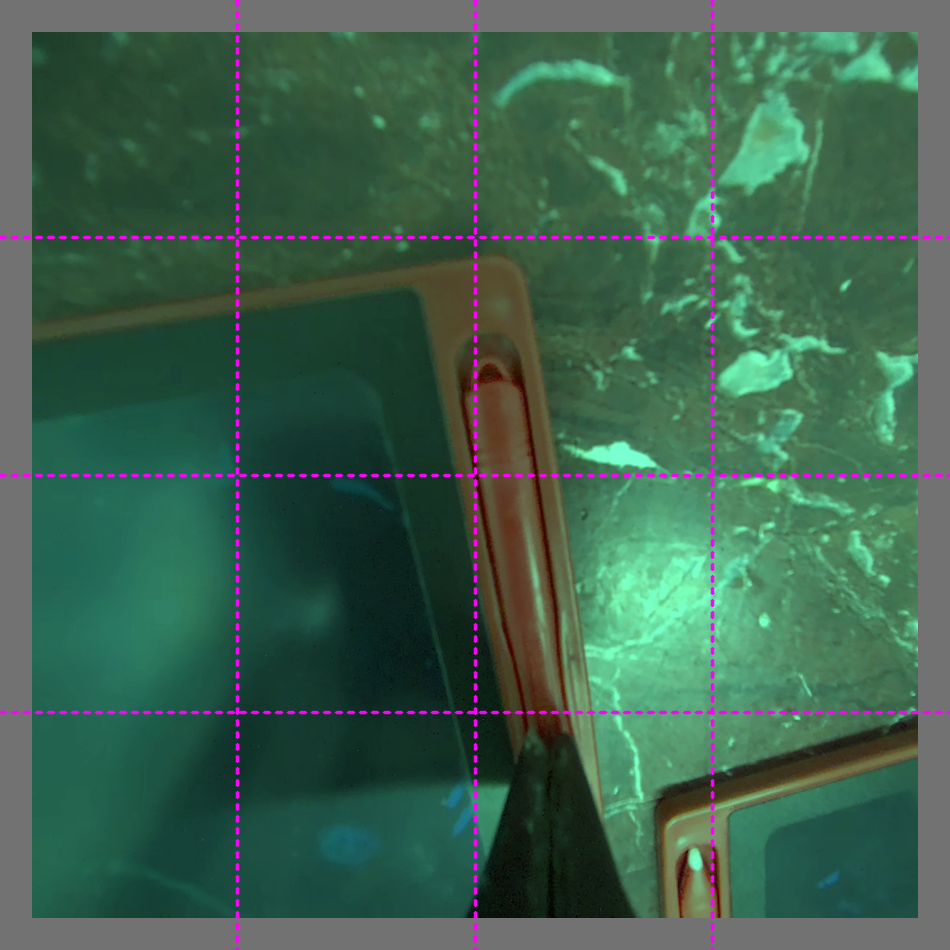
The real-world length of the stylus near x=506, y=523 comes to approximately 0.065 m.
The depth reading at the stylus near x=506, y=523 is 0.081 m.
